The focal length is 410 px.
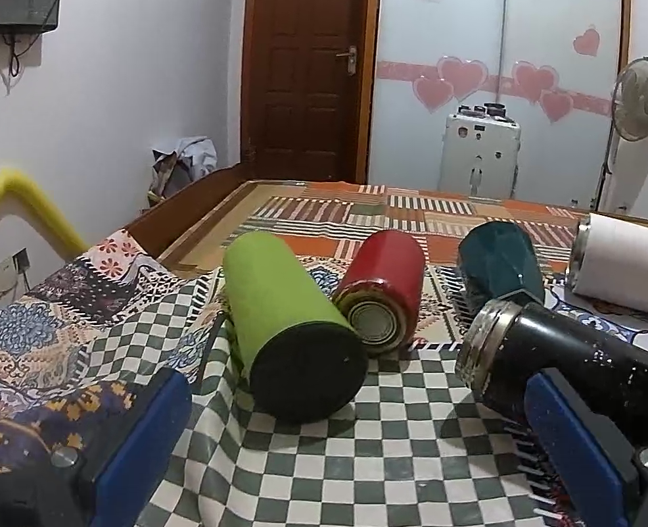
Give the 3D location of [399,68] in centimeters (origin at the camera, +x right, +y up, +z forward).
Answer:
(39.3, 106.1, 198.8)

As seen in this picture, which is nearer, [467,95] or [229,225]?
[229,225]

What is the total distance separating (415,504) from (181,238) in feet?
2.88

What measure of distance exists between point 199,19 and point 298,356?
8.185ft

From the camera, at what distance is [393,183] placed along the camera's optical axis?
2251mm

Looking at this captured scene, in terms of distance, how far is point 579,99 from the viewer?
1845 mm

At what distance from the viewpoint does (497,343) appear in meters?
0.18

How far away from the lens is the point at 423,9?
1.82 meters

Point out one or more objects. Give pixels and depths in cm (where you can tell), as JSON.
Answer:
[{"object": "green cup", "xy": [286, 318], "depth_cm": 20.2}, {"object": "checked cloth", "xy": [359, 484], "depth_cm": 17.5}, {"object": "black flask", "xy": [568, 366]}]

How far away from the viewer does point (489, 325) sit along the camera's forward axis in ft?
0.60

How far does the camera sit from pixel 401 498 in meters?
0.17

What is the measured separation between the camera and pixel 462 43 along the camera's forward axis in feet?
6.12

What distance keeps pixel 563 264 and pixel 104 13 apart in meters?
1.81

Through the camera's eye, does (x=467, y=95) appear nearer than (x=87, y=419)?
No

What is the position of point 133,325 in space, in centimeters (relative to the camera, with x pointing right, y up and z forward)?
(-17.4, -5.6, 33.7)

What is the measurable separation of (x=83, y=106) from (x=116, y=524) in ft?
5.25

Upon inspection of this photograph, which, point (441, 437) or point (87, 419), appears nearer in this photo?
point (87, 419)

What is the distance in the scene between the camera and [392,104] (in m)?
2.08
